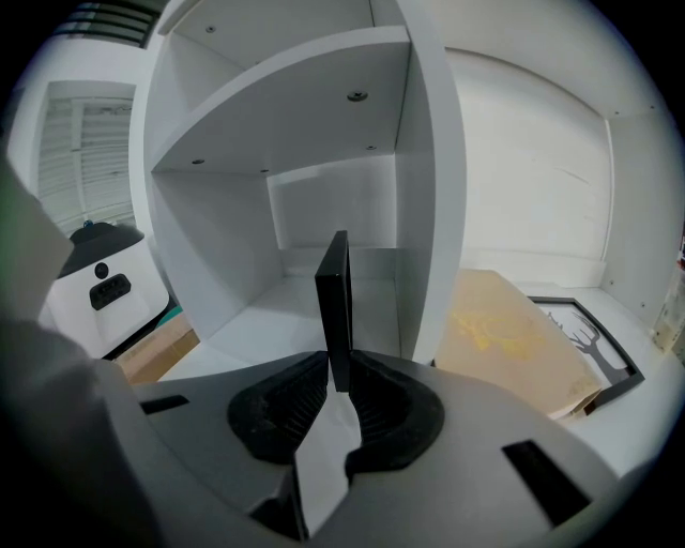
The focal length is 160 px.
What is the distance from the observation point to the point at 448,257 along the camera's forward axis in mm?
67

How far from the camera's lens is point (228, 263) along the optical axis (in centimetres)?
22.6

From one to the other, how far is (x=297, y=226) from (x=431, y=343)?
33.3 cm

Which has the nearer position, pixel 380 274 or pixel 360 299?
pixel 360 299

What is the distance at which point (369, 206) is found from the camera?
290 millimetres

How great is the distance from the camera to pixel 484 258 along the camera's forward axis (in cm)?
26.9

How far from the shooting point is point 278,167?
244 millimetres

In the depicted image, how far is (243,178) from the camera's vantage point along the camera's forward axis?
0.237m

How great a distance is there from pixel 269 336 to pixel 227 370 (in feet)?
0.223

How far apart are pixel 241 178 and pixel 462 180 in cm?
31.4

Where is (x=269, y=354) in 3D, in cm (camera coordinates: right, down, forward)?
(-8.6, 10.0, 17.1)

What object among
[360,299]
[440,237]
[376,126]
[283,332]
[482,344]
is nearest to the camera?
[440,237]

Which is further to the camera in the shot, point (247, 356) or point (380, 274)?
point (380, 274)

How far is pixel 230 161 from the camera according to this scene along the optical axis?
0.534 feet

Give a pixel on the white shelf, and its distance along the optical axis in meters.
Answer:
[322, 161], 0.246 meters

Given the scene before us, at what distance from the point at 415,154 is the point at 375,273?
247 millimetres

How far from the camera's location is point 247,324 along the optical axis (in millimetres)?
219

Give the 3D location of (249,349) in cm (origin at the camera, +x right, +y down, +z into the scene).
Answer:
(-11.7, 10.0, 17.8)
